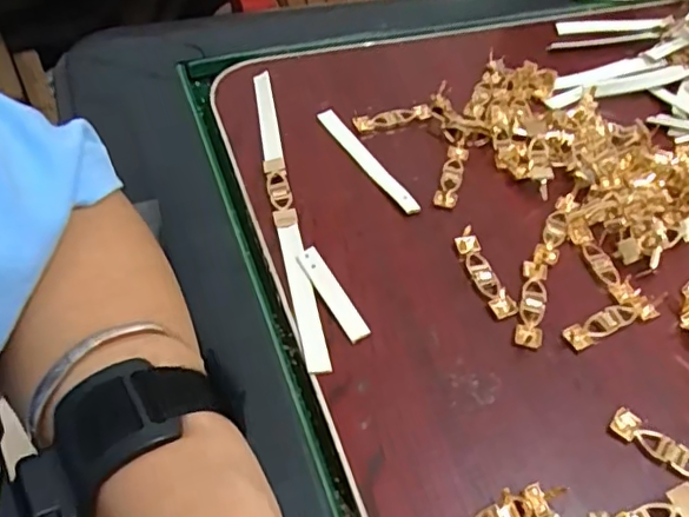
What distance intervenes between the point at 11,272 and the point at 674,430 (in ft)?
0.868

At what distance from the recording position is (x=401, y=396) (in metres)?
0.282

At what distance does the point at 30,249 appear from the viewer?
0.233m

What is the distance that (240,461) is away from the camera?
199mm

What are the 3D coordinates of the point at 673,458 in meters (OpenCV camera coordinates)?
(0.133, 0.081, 0.262)

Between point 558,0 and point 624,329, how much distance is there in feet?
1.067

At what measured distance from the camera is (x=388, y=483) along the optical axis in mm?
259

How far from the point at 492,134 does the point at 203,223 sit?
174mm

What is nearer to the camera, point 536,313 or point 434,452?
point 434,452

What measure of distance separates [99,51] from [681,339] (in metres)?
0.387

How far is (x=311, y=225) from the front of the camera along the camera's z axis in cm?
33.6

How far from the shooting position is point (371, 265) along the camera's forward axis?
0.325 m

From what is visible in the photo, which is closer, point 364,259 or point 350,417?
point 350,417

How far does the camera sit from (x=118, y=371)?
0.221 metres

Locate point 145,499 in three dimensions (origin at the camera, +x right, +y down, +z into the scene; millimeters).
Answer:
(-57, 69, 194)

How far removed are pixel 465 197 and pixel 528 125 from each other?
0.073 m

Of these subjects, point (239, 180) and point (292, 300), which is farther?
point (239, 180)

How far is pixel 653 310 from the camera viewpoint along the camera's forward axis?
310 millimetres

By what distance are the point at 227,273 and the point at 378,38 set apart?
0.227 metres

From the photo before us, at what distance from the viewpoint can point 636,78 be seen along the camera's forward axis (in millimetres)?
424

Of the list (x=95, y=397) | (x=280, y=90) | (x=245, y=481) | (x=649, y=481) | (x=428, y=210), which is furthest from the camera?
(x=280, y=90)

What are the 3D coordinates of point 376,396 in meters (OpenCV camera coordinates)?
(0.014, 0.058, 0.281)

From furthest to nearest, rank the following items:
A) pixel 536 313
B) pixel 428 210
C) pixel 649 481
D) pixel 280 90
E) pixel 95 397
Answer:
pixel 280 90
pixel 428 210
pixel 536 313
pixel 649 481
pixel 95 397
